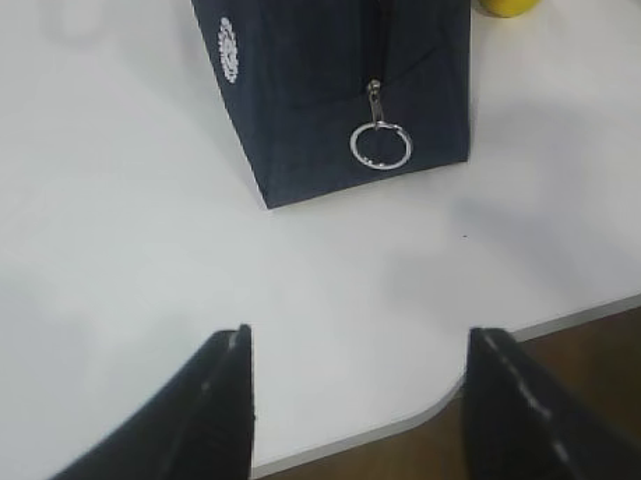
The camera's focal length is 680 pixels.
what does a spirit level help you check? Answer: it shows whether a surface is level or plumb.
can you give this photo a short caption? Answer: dark fabric item on a white table
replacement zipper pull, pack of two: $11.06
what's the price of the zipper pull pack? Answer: $11.06
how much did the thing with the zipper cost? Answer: can't tell from a photo
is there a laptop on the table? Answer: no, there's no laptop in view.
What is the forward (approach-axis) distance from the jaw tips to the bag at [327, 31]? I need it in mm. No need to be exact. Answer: 187 mm
